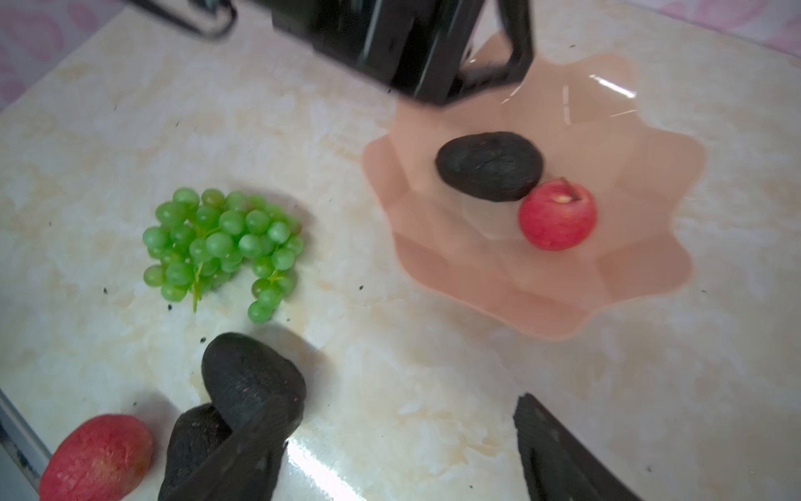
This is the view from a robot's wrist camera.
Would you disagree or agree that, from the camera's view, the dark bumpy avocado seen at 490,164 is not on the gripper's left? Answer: Agree
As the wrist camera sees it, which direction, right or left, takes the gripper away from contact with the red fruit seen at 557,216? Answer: Left
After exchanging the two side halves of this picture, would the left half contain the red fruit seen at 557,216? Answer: Yes
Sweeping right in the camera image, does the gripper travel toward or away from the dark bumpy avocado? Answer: Toward
